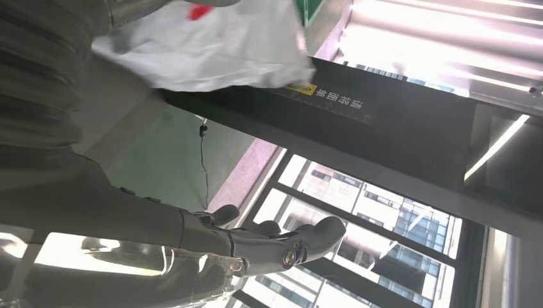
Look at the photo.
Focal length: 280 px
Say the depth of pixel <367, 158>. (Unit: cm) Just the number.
26.6
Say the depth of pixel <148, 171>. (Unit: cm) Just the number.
41.2
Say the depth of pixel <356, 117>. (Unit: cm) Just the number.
29.1
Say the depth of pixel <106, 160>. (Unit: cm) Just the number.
32.9
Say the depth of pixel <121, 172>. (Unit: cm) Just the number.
36.4
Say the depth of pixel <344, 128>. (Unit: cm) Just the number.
28.5
